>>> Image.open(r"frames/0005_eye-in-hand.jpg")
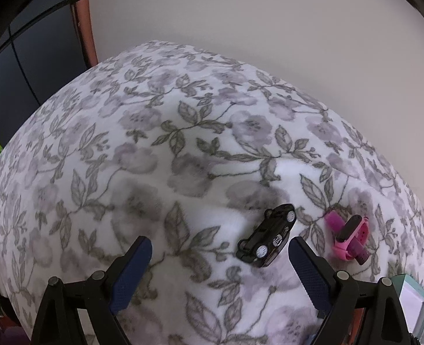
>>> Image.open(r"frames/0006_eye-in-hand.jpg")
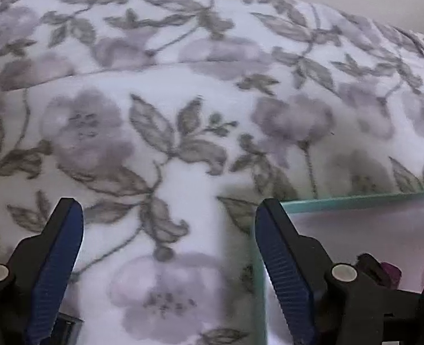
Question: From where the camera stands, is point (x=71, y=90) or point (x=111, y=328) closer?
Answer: point (x=111, y=328)

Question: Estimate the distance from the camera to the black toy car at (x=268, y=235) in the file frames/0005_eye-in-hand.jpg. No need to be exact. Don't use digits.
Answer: six inches

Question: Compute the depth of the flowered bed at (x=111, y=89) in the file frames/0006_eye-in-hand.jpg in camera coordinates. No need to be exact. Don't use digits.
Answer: ten inches

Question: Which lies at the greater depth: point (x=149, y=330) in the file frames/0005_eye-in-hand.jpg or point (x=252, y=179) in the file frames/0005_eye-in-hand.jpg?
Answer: point (x=252, y=179) in the file frames/0005_eye-in-hand.jpg

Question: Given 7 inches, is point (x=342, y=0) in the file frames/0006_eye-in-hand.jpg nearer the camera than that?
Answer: no

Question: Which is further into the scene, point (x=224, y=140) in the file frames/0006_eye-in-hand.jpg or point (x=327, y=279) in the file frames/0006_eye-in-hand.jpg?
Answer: point (x=224, y=140) in the file frames/0006_eye-in-hand.jpg

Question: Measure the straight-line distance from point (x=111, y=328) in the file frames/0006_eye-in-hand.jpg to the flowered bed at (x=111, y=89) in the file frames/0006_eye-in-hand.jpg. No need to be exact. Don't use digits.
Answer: seven inches

